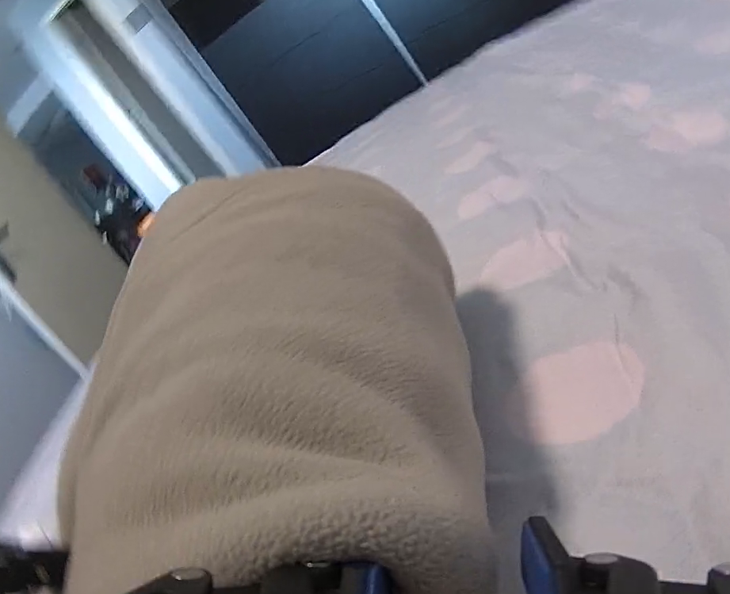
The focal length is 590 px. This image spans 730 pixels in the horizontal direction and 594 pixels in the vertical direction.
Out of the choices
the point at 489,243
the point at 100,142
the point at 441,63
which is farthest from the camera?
the point at 100,142

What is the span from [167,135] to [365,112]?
73.34 inches

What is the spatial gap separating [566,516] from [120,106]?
12.329 feet

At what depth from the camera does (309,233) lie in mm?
209

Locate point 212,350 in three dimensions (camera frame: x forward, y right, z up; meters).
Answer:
(0.159, -0.042, -0.013)

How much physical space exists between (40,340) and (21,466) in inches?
19.25

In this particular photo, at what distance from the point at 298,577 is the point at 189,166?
3.853m

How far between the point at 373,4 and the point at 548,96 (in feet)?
5.381

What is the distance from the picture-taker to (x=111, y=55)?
11.115 feet

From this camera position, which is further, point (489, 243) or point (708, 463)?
point (489, 243)

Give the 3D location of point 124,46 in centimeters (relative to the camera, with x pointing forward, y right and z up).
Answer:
(216.6, -101.6, 104.9)

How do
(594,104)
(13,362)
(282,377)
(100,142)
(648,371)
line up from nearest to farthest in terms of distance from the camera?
1. (282,377)
2. (648,371)
3. (594,104)
4. (13,362)
5. (100,142)

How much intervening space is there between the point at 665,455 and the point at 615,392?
2.01 inches

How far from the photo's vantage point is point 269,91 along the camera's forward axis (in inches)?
89.94

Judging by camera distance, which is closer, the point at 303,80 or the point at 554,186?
the point at 554,186

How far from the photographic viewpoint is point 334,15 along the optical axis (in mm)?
2114

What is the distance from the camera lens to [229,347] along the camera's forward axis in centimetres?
15.7

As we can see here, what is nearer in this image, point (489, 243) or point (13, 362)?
point (489, 243)

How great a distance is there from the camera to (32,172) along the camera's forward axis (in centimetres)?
239.1

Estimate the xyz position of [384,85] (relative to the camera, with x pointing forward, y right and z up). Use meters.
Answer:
(2.225, 0.050, 0.826)

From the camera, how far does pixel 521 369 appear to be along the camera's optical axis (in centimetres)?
30.1

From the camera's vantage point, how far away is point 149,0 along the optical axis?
2117mm

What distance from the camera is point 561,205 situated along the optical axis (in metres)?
0.429
